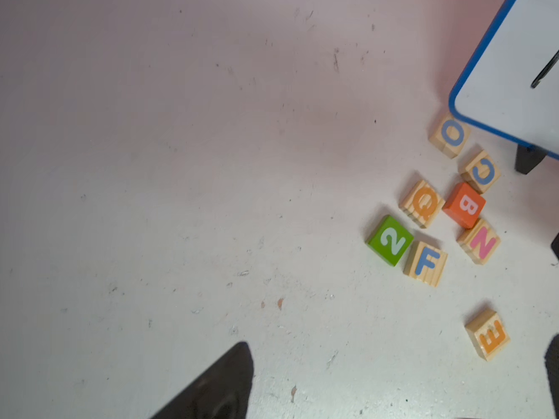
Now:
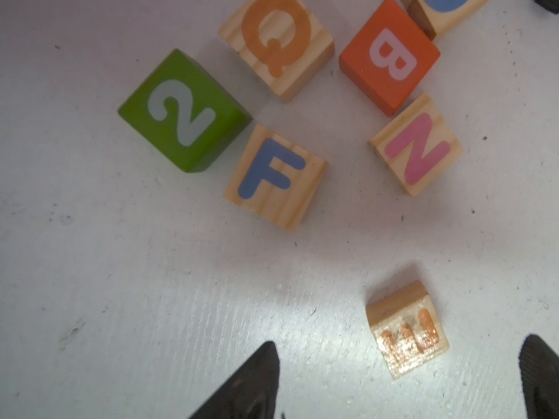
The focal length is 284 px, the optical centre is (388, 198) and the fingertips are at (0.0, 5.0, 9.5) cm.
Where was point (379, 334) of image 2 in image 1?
[478, 336]
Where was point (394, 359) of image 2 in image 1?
[485, 349]
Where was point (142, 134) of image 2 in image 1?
[375, 251]
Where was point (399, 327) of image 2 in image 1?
[486, 331]
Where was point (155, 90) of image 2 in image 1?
[383, 232]
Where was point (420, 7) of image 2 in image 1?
[474, 183]
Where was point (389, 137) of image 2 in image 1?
[471, 239]
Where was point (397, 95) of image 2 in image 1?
[472, 221]
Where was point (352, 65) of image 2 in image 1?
[452, 211]
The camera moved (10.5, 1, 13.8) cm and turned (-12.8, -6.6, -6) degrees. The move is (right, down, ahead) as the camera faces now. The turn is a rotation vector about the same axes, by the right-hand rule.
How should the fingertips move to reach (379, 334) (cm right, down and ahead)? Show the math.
Same point in image 1: (478, 336)
Lens distortion: small
Without the rotation = (478, 336) rotated by (12.8, 6.6, 6) degrees = (495, 278)
Shift in x = 495 - 379 = 116 px
Pixels from centre = 495 - 388 = 107 px
Depth = (focal length × move right - pixels from centre × move ahead) / shift = (284 × 10.5 - 107 × 13.8) / 116 = (2982 - 1476.6) / 116 = 1505.4 / 116 = 13.0 cm
Right of the camera ≈ -0.4 cm
Down from the camera ≈ 5.8 cm
Offset = (right, down, depth) - fingertips = (-0.4, 5.8, 13.0) - (0.0, 5.0, 9.5) = (-0.4, 0.8, 3.5) cm
If I closed now, would that point be between the fingertips? no
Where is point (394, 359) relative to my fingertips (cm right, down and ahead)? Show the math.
Same point in image 1: (485, 349)
Lens distortion: small
Without the rotation = (485, 349) rotated by (12.8, 6.6, 6) degrees = (500, 290)
Shift in x = 500 - 394 = 106 px
Pixels from centre = 500 - 388 = 112 px
Depth = (focal length × move right - pixels from centre × move ahead) / shift = (284 × 10.5 - 112 × 13.8) / 106 = (2982 - 1545.6) / 106 = 1436.4 / 106 = 13.6 cm
Right of the camera ≈ 0.3 cm
Down from the camera ≈ 7.3 cm
Offset = (right, down, depth) - fingertips = (0.3, 7.3, 13.6) - (0.0, 5.0, 9.5) = (0.3, 2.3, 4.1) cm
If I closed now, would that point be between the fingertips? no
